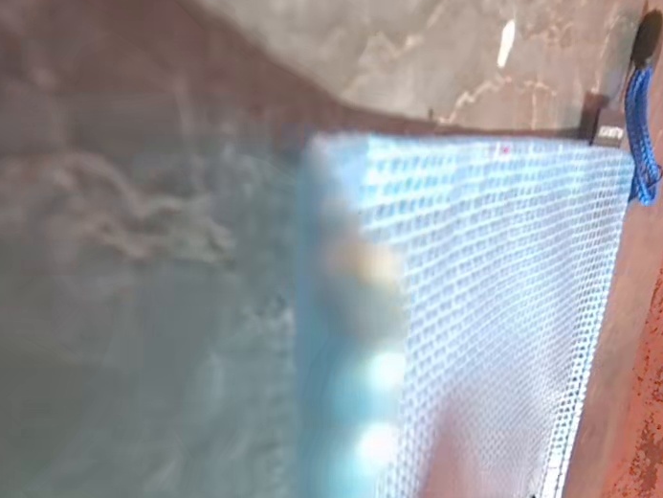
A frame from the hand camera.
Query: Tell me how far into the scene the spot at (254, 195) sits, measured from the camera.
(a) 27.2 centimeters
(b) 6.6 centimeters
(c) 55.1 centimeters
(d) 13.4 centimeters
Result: b
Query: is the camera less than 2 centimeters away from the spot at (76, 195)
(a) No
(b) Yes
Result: a
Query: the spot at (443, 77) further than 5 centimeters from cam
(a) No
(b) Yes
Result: b
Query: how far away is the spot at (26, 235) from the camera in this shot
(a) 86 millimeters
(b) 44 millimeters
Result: b
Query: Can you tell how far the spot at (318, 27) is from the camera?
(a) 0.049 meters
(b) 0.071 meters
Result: b
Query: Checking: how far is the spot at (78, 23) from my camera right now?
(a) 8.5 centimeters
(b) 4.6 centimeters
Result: b
